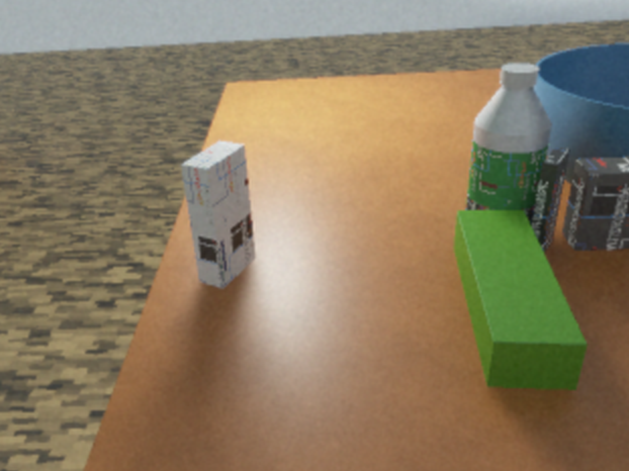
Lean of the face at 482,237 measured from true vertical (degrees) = 90
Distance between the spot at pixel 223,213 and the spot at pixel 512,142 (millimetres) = 255
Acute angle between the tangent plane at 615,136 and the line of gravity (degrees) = 8
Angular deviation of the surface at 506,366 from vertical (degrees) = 0
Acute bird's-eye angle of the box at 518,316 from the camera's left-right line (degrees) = 86
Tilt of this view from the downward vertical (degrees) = 60
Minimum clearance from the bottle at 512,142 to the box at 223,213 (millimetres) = 208
